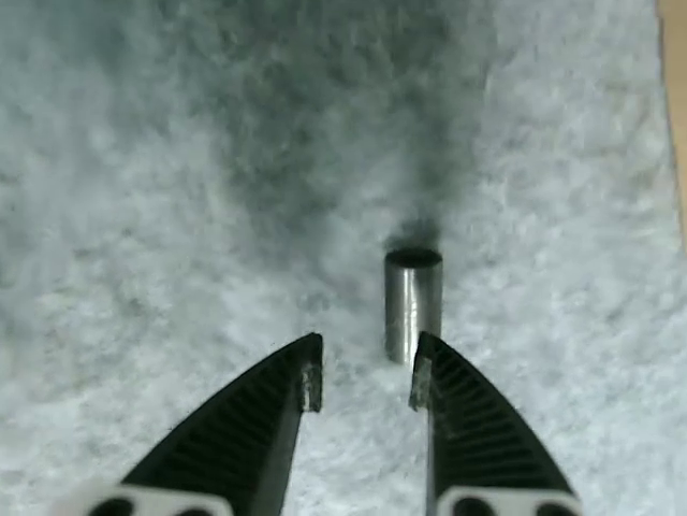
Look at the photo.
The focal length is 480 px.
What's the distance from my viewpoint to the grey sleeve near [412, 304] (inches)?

5.7

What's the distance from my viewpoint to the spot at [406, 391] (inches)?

6.6

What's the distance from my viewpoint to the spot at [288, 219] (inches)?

5.4

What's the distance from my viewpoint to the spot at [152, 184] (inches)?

4.9

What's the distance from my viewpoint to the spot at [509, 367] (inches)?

7.1

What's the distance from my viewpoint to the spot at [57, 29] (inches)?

4.3

